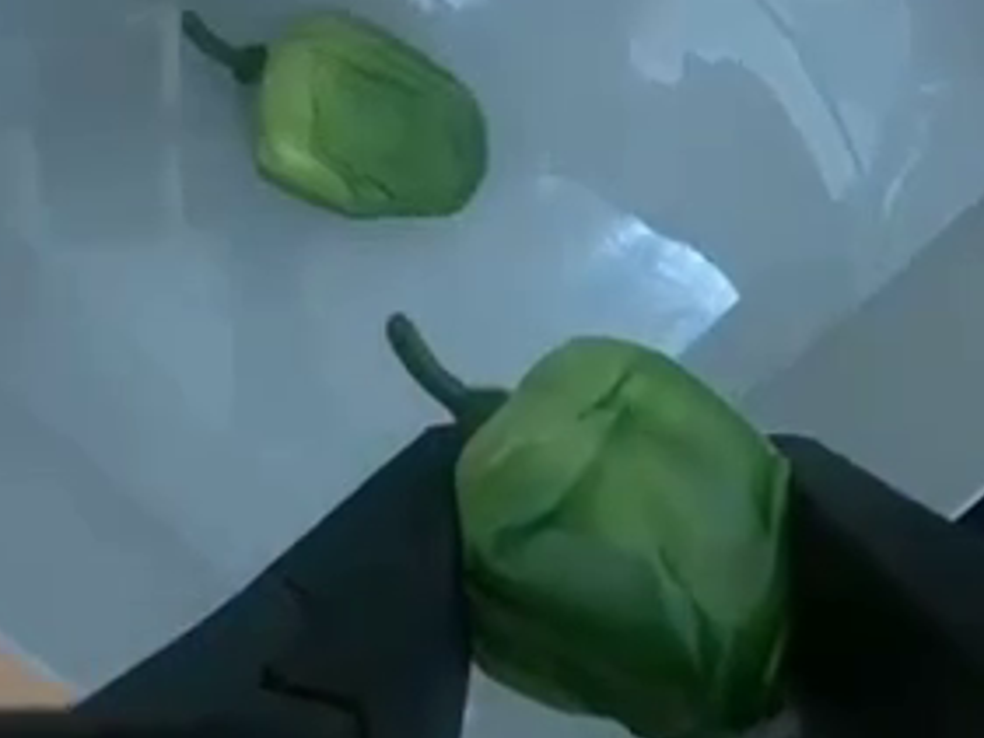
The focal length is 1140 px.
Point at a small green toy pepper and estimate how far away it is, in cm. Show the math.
Location: (621, 533)
Opposite edges: (564, 711), (603, 339)
Size in pixels = √((603 - 564)² + (711 - 339)²) = 374 px
Physical size ≈ 3.0 cm
Depth = focal length × physical size / size in pixels = 1140 × 3.0 / 374 = 9.1 cm
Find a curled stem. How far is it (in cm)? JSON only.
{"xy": [225, 50], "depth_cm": 17.8}
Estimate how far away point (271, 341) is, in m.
0.193
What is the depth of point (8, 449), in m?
0.181
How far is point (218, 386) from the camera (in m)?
0.194
